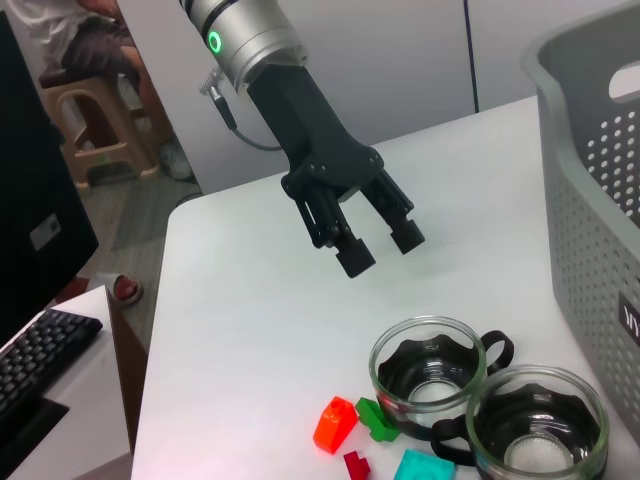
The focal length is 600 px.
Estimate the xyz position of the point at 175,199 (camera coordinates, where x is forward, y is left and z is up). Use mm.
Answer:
(2253, 558, 166)

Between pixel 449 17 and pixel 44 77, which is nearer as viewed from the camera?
pixel 449 17

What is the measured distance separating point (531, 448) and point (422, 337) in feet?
0.317

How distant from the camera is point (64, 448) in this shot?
0.751 m

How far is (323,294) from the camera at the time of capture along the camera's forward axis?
0.535m

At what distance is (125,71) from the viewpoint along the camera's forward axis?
2187 millimetres

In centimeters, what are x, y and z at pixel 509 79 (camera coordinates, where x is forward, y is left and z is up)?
(76.9, -23.1, 20.8)

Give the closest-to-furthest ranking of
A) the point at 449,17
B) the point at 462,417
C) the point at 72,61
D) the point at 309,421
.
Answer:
1. the point at 462,417
2. the point at 309,421
3. the point at 449,17
4. the point at 72,61

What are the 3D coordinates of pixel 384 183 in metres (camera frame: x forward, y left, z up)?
(0.458, -0.044, 0.046)

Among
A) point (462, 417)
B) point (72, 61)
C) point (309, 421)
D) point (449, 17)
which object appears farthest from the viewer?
point (72, 61)

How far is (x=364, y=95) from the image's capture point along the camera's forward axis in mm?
767

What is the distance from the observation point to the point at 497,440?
1.213 feet

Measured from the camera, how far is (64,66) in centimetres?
215.4

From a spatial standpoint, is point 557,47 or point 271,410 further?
point 271,410

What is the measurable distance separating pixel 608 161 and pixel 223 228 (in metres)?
0.387

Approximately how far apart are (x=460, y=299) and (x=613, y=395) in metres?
0.143

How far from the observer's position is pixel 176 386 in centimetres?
49.5

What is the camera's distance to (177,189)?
7.591ft

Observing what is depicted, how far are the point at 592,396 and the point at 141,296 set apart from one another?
1651 millimetres

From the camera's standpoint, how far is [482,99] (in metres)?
0.784

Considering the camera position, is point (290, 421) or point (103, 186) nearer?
point (290, 421)

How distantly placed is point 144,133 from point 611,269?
2380 millimetres

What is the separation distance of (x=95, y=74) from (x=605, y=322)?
217.9cm
